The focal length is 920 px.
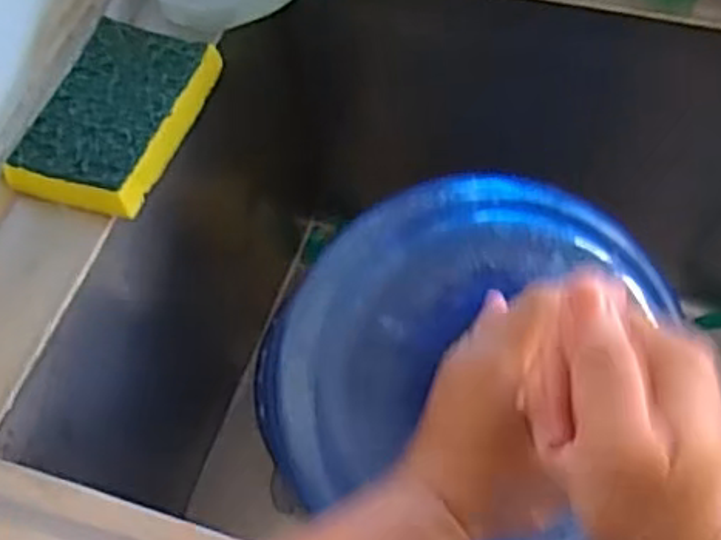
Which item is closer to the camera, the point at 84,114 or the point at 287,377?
the point at 287,377

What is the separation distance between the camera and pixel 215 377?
0.926 m

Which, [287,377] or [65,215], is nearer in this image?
[287,377]

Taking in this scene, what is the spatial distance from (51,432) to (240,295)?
40.0cm

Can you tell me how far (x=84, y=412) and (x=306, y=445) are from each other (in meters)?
0.205

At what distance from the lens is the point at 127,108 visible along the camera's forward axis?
0.631 meters

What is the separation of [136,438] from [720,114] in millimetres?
656

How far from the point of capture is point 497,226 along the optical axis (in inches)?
21.03

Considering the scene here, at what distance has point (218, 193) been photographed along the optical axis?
2.916 ft

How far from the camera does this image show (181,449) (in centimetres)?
85.7

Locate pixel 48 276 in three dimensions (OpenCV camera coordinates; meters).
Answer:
(-0.204, 0.004, 0.597)

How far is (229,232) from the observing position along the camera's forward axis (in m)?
0.940

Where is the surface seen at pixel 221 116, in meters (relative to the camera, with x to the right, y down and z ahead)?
(-0.135, -0.149, 0.884)

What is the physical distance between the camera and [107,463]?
68.3 centimetres

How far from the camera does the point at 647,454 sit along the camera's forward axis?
303 mm

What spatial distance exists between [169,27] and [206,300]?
266 millimetres

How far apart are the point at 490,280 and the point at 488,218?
0.126 ft

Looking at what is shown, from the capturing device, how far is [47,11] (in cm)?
68.7

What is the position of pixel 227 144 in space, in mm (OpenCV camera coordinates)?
(-132, -125, 905)

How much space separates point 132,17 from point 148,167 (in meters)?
0.184
